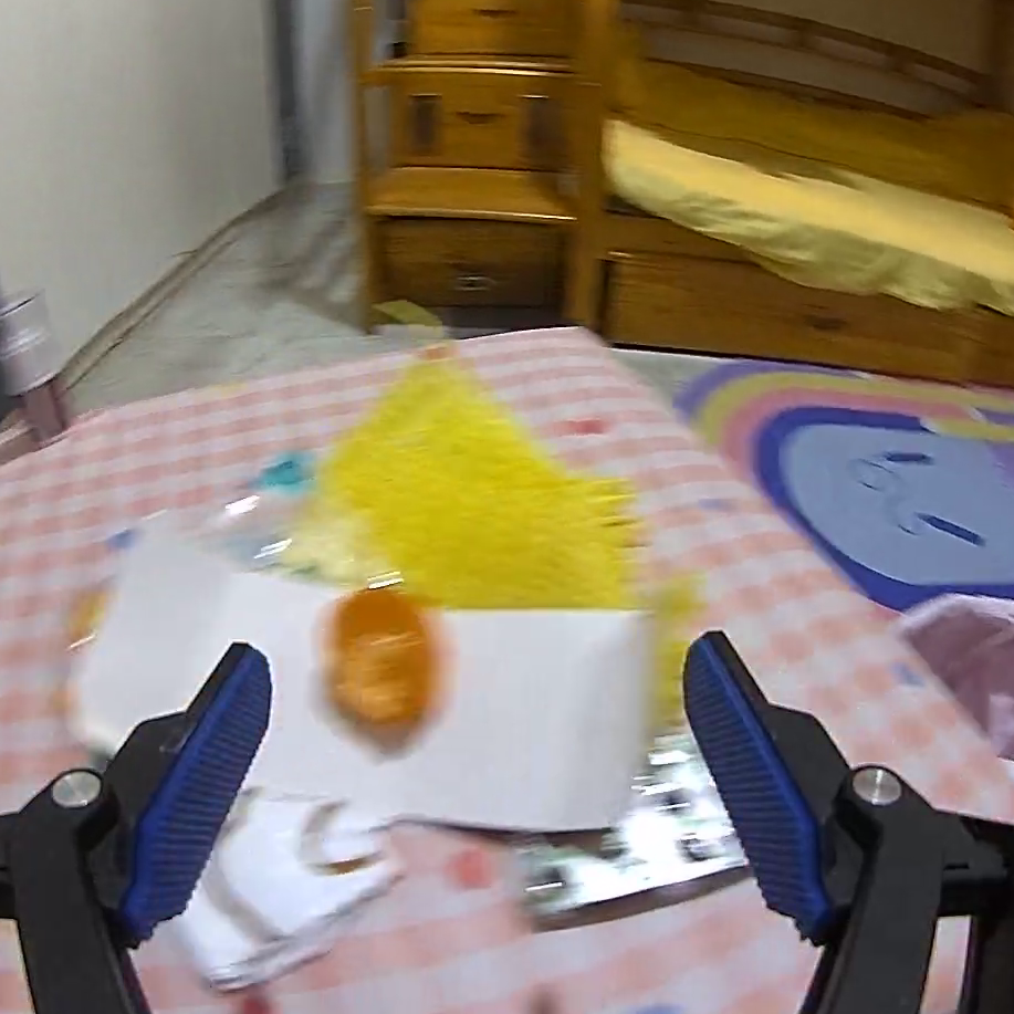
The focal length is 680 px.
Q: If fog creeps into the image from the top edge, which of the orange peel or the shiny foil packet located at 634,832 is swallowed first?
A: the orange peel
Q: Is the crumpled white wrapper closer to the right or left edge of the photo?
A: left
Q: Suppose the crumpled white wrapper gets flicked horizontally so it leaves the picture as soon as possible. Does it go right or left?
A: left
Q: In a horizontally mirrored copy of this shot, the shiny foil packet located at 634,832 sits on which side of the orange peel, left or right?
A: left
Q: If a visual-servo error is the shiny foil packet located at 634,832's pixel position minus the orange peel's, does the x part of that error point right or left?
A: right
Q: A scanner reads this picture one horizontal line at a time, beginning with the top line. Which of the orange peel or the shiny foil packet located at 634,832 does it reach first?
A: the orange peel
